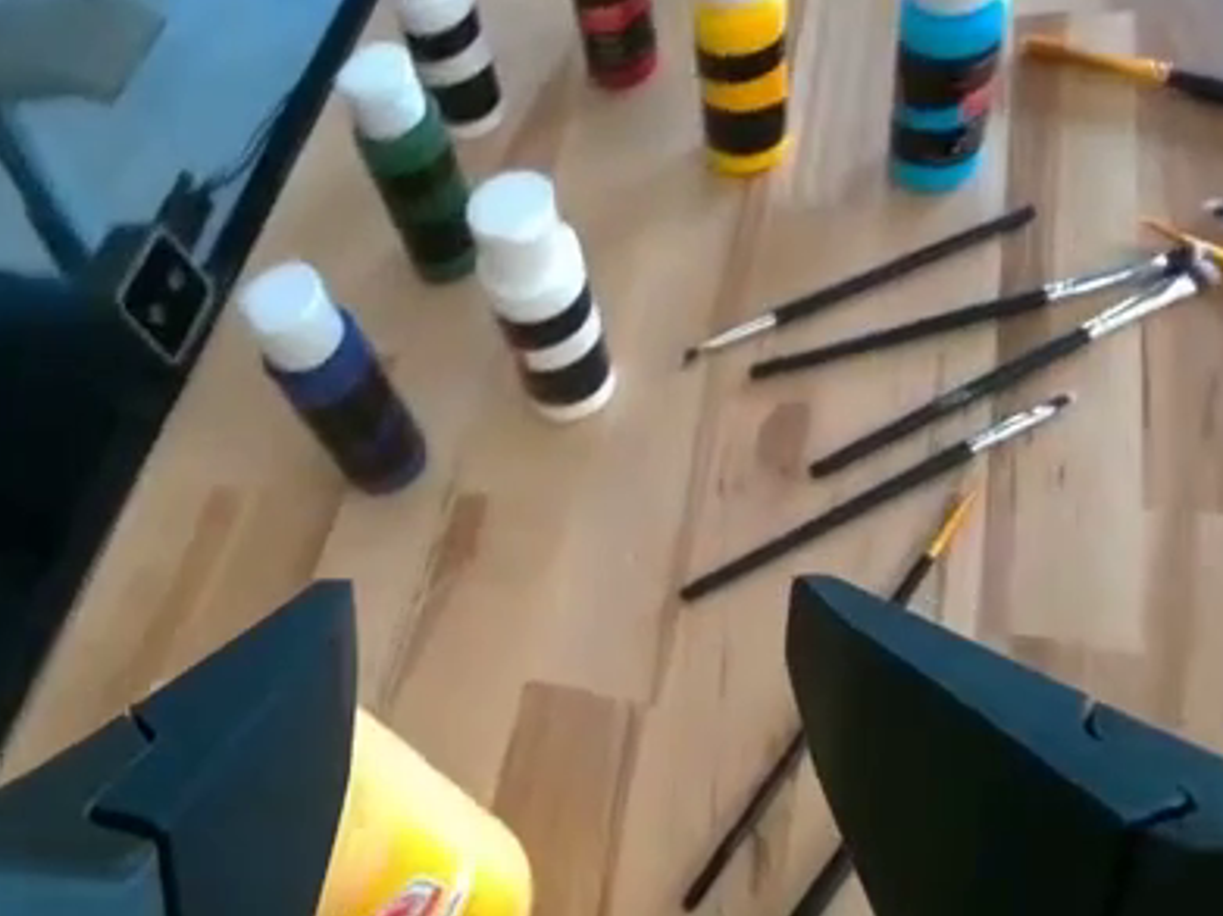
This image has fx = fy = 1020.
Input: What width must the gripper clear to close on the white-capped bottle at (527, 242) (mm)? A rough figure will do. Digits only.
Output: 32
